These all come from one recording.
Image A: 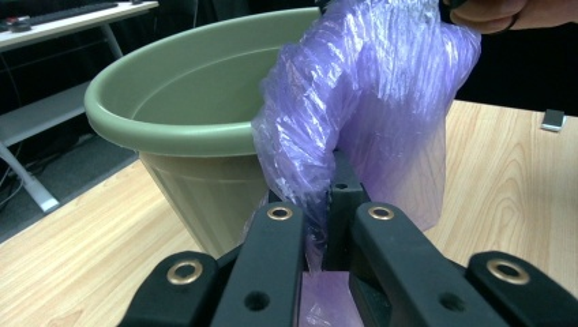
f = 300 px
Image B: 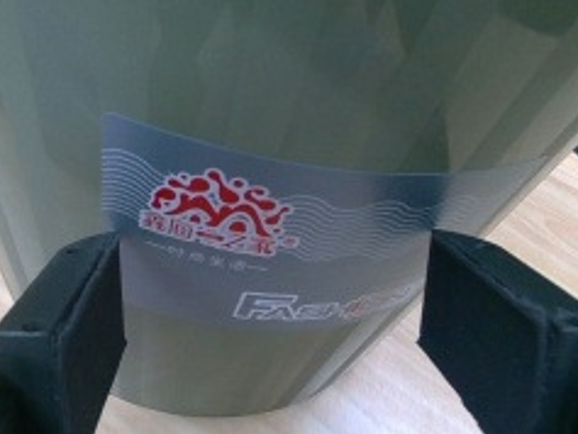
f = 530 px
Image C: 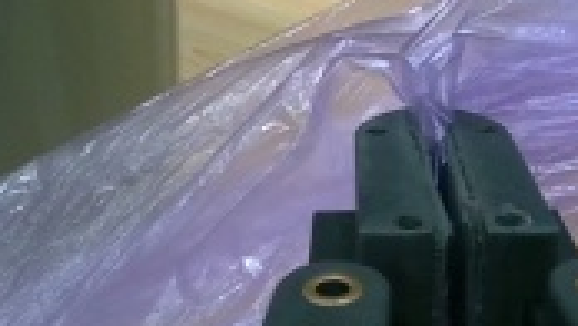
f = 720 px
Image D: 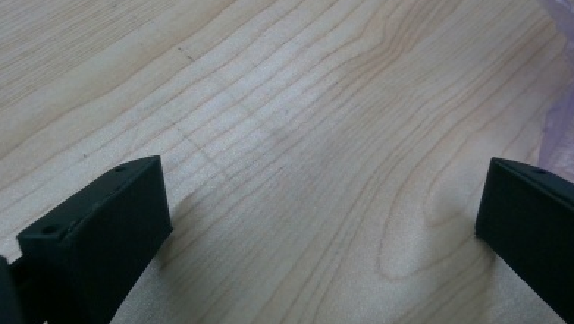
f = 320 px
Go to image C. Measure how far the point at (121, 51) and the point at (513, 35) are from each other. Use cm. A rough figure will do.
11 centimeters.
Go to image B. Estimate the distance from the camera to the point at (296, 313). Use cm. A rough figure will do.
13 centimeters.
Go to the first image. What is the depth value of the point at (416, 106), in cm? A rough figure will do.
12 centimeters.
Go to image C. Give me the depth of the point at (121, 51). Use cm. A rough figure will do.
19 centimeters.
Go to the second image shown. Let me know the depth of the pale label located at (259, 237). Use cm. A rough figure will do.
10 centimeters.
